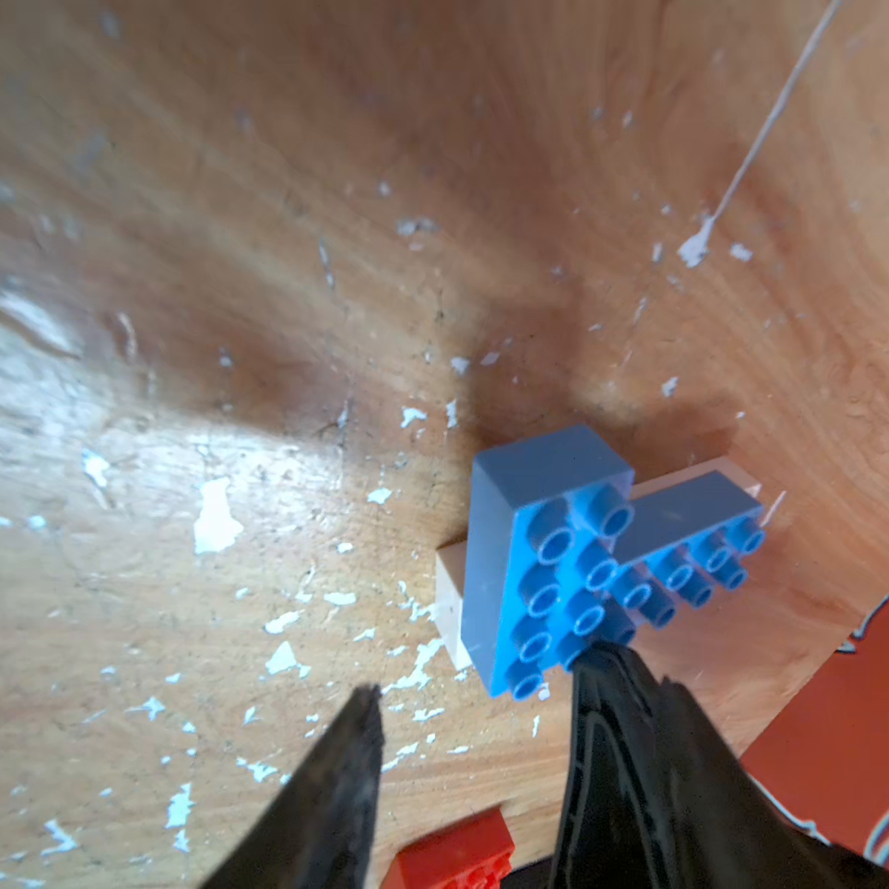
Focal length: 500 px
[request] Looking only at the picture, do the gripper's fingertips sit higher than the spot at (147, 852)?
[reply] Yes
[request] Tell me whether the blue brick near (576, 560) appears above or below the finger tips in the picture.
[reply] Above
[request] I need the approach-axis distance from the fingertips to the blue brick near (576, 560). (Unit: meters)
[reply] Approx. 0.033 m
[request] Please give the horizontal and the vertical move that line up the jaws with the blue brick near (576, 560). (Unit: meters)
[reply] Right by 0.019 m; up by 0.006 m
